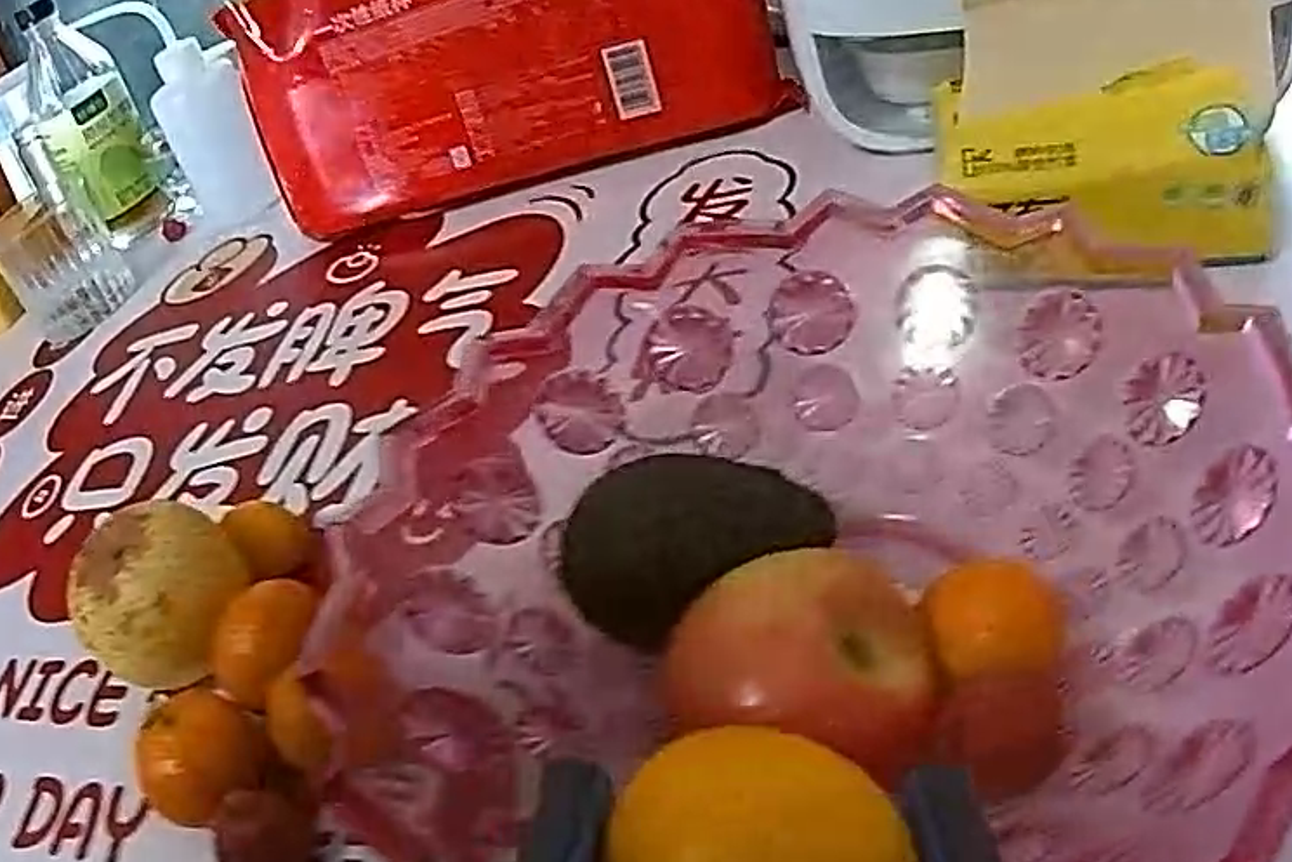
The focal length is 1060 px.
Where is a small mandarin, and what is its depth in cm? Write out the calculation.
Location: (997, 621)
Edges: (926, 624), (1066, 610)
Apparent size = √((1066 - 926)² + (624 - 610)²) = 141 px
Actual size ≈ 3.7 cm
Depth = focal length × actual size / apparent size = 1060 × 3.7 / 141 = 27.8 cm
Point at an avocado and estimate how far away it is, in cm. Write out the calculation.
Location: (693, 543)
Edges: (570, 604), (779, 469)
Apparent size = √((779 - 570)² + (604 - 469)²) = 249 px
Actual size ≈ 7.0 cm
Depth = focal length × actual size / apparent size = 1060 × 7.0 / 249 = 29.8 cm
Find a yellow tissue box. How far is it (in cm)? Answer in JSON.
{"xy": [1110, 143], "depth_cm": 37.5}
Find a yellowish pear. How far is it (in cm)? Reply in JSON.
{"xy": [155, 586], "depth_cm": 31.4}
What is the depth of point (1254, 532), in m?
0.25
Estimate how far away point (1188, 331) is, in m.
0.29
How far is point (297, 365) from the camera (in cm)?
48.6
